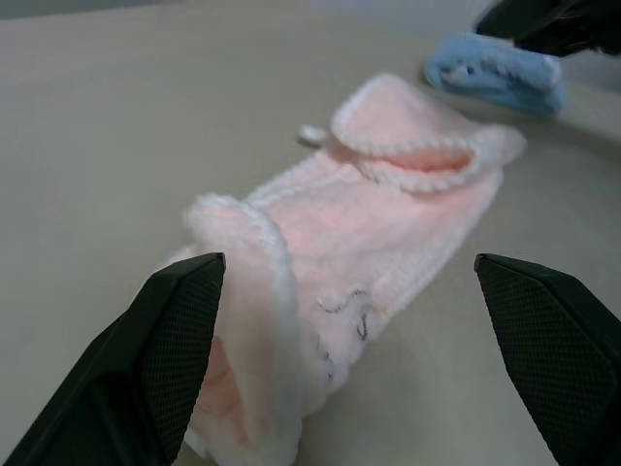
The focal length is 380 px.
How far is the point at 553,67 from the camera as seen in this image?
1.234 ft

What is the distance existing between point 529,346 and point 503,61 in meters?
0.395

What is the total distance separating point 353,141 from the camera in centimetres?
26.3

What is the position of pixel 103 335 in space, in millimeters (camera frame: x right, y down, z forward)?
(-35, 17, 64)

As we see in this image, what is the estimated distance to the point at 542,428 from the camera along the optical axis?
7.5cm

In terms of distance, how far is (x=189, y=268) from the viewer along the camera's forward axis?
0.275ft

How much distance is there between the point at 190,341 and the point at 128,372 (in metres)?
0.021

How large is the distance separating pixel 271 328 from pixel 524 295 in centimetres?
6.4

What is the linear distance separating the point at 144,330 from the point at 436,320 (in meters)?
0.158

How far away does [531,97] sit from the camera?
401 mm

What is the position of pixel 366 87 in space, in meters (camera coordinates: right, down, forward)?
(0.045, -0.119, 0.308)

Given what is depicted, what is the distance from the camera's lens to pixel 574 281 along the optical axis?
0.078 m

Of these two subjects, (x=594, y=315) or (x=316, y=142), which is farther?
(x=316, y=142)

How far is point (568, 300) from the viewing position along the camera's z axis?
7.1 centimetres

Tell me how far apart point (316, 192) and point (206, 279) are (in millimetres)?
148

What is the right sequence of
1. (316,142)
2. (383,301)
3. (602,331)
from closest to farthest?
(602,331), (383,301), (316,142)

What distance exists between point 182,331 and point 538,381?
72mm

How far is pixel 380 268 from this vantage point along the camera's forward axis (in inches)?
7.63

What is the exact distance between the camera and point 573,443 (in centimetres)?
6.6

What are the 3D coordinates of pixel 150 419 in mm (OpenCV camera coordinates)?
(-26, 31, 62)

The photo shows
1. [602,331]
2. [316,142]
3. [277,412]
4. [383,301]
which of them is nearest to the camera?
[602,331]

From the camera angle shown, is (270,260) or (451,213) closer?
(270,260)

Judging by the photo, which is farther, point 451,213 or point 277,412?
point 451,213
